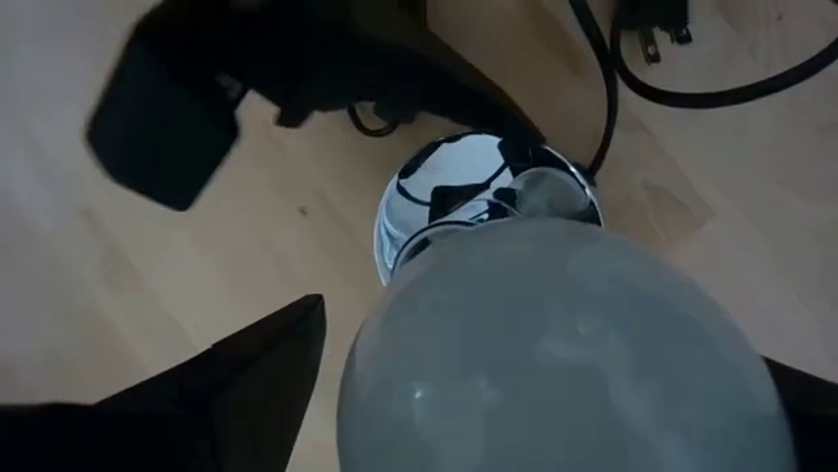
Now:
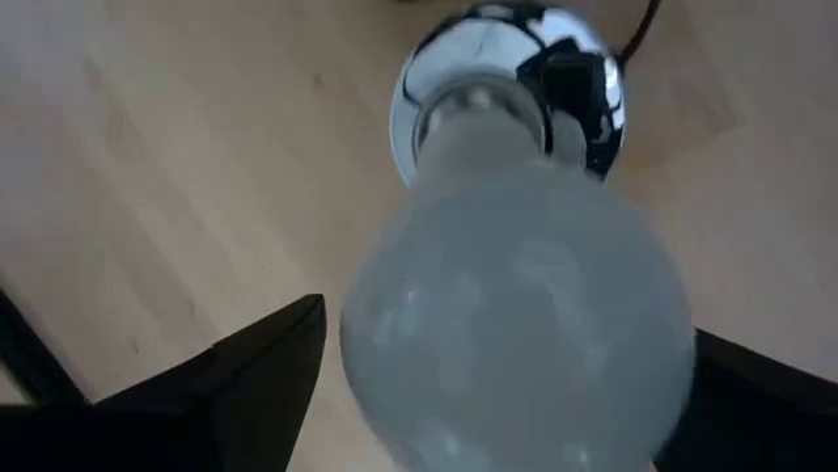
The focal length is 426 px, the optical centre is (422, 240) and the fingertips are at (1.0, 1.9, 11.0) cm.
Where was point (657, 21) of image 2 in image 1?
[616, 138]
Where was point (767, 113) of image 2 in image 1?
[745, 207]
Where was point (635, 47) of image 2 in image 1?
[600, 162]
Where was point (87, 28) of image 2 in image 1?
[86, 178]
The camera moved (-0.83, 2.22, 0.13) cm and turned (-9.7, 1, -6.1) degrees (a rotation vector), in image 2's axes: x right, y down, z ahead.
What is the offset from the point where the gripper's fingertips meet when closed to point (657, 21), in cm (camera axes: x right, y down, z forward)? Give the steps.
Same point in image 1: (616, 138)
Lens distortion: small
With the camera's turn undone = (616, 138) rotated by (9.7, -1, 6.1) degrees = (631, 81)
Shift in y = 81 − 21 = 60 px
Pixels from centre = 81 − 240 = -159 px
Depth = (focal length × move down − pixels from centre × move ahead) ÷ shift = (426 × 2.22 − (-159) × 0.13) ÷ 60 = (945.72 − (-20.67)) ÷ 60 = 966.39 ÷ 60 = 16.1 cm
Right of the camera ≈ 9.1 cm
Down from the camera ≈ -8.4 cm
Offset = (right, down, depth) − fingertips = (9.1, -8.4, 16.1) − (1.0, 1.9, 11.0) = (8.1, -10.3, 5.1) cm
Would closing now pinch that exact spot? no
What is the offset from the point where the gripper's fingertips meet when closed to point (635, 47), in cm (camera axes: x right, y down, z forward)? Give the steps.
Same point in image 1: (600, 162)
Lens distortion: small
With the camera's turn undone = (600, 162) rotated by (9.7, -1, 6.1) degrees = (610, 106)
Shift in y = 106 − 47 = 59 px
Pixels from centre = 106 − 240 = -134 px
Depth = (focal length × move down − pixels from centre × move ahead) ÷ shift = (426 × 2.22 − (-134) × 0.13) ÷ 59 = (945.72 − (-17.42)) ÷ 59 = 963.14 ÷ 59 = 16.3 cm
Right of the camera ≈ 8.3 cm
Down from the camera ≈ -7.5 cm
Offset = (right, down, depth) − fingertips = (8.3, -7.5, 16.3) − (1.0, 1.9, 11.0) = (7.3, -9.4, 5.3) cm
Would closing now pinch that exact spot? no
